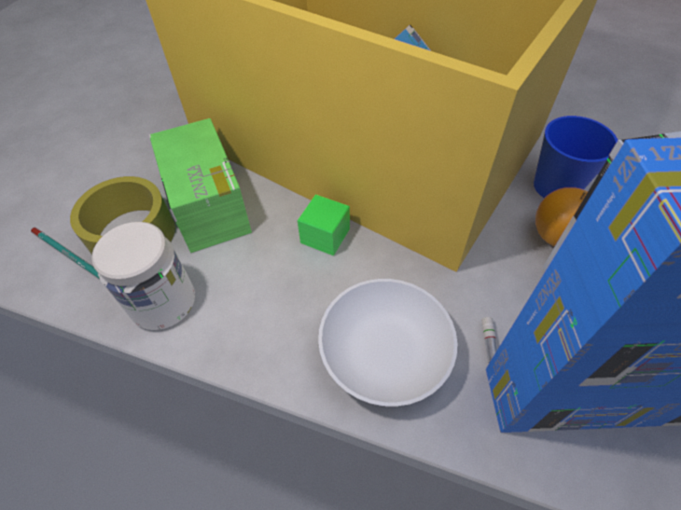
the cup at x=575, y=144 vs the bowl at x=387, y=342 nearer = bowl
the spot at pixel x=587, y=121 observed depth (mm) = 513
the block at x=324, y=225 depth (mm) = 472
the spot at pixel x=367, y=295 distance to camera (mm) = 447
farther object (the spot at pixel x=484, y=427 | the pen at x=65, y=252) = pen at x=65, y=252
